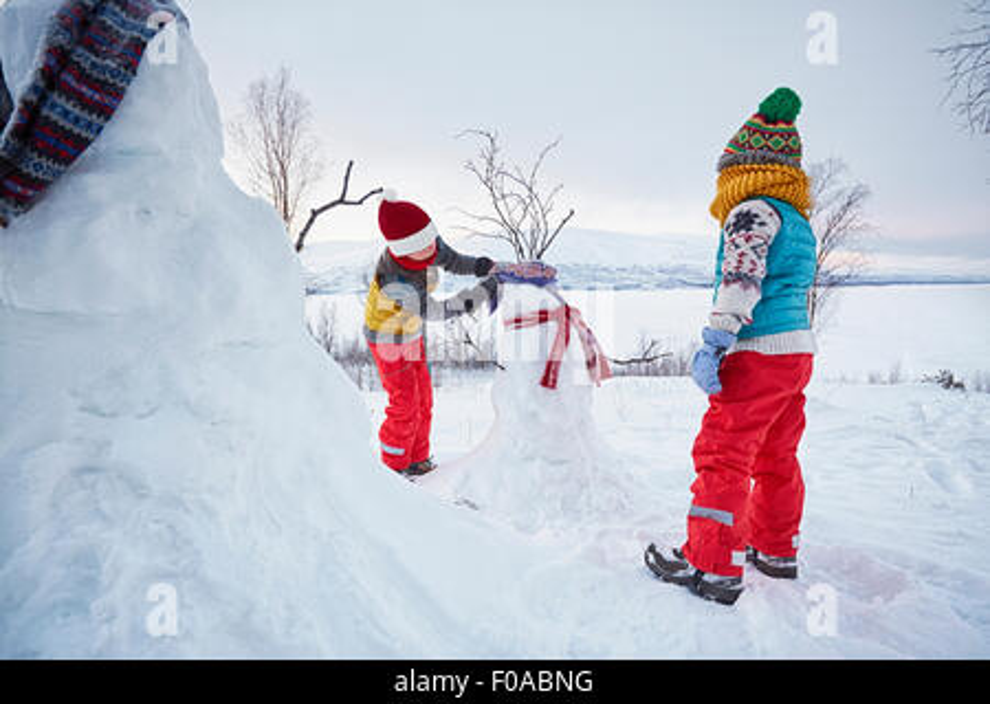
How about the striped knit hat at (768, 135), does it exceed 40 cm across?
no

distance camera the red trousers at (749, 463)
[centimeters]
The camera is 134.0 cm from the red trousers at (749, 463).

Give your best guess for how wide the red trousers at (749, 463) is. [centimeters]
It's about 25.6 cm across.

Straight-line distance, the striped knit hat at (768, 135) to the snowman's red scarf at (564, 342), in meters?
Straight line: 0.861 m.

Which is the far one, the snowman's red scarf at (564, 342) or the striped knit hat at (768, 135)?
The snowman's red scarf.

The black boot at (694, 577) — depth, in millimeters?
Close to 1346 mm.

